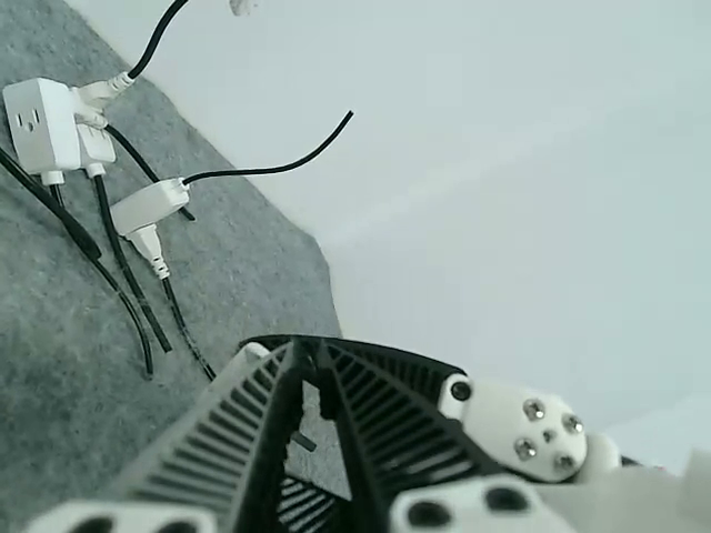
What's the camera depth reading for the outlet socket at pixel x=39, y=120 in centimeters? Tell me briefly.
Approximately 27.2 cm.
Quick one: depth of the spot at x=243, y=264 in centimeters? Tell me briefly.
Estimated at 51.7 cm.
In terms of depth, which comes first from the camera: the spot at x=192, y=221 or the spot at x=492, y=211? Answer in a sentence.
Pretty sure it's the spot at x=192, y=221.
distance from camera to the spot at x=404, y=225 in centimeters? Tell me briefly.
Somewhere near 77.7 cm.
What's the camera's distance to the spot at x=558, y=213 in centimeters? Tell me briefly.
Looks like 71.5 cm.
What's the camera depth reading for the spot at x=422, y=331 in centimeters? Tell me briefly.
Around 72.5 cm.
